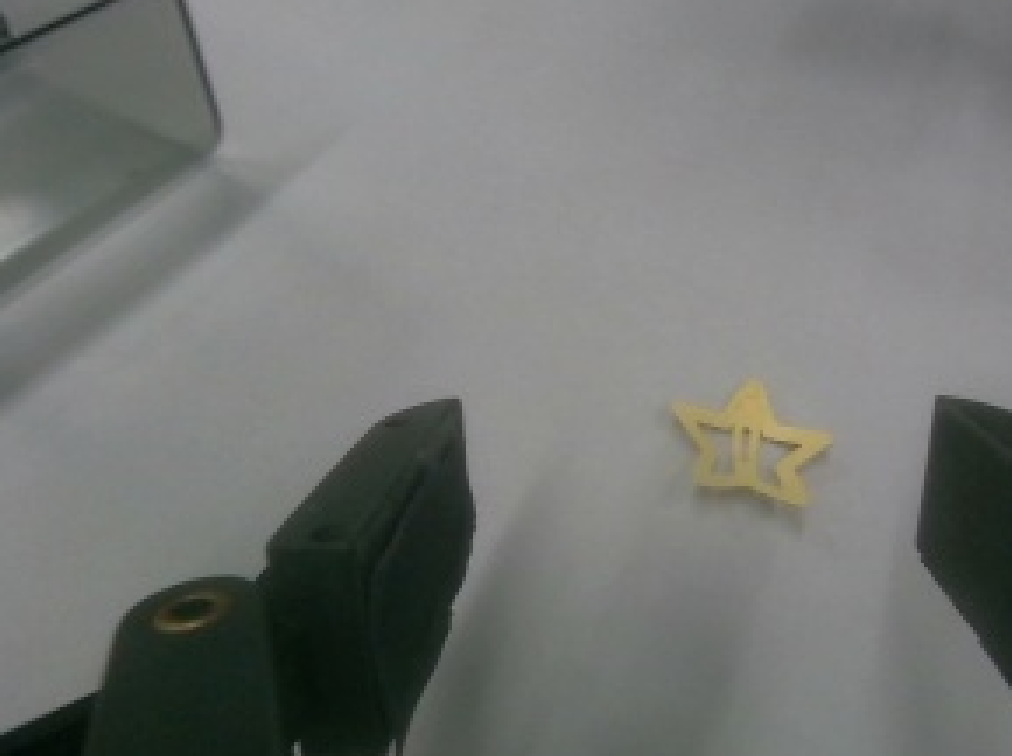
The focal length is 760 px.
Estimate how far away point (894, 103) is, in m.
0.229
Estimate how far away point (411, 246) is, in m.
0.166
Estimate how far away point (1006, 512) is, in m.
0.081
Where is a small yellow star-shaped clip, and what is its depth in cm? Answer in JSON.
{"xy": [751, 425], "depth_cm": 15.2}
